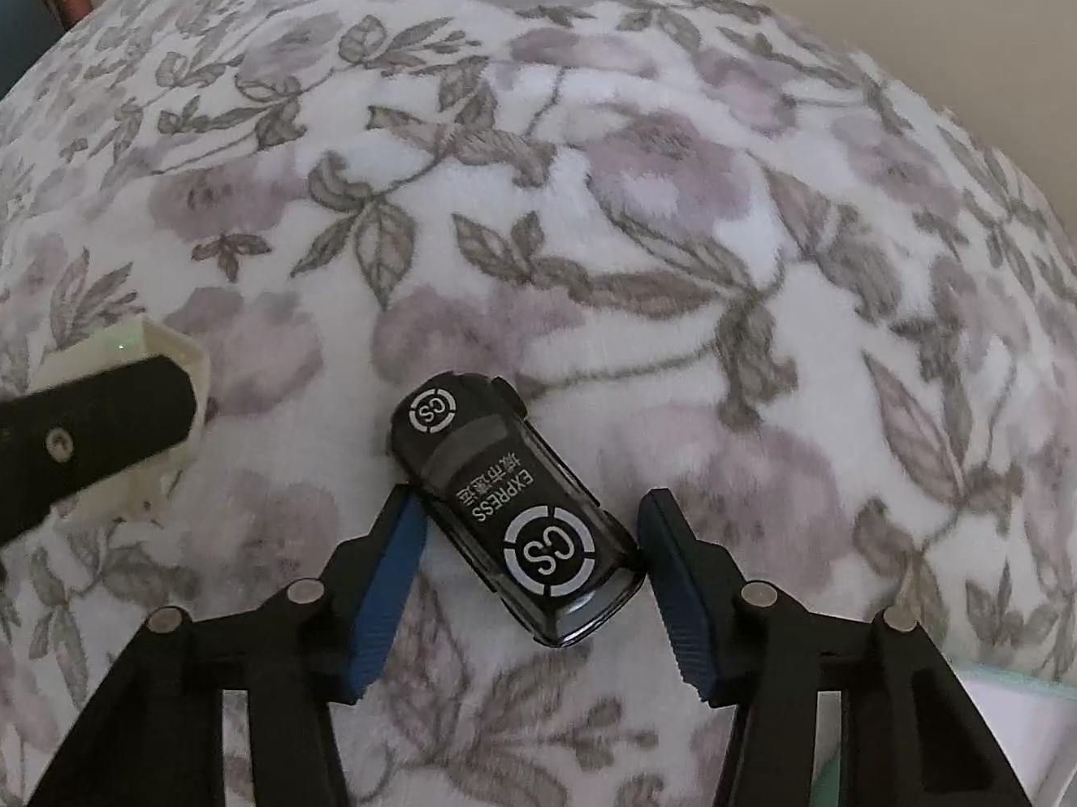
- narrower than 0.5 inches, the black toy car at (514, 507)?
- no
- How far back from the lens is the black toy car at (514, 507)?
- 4 inches
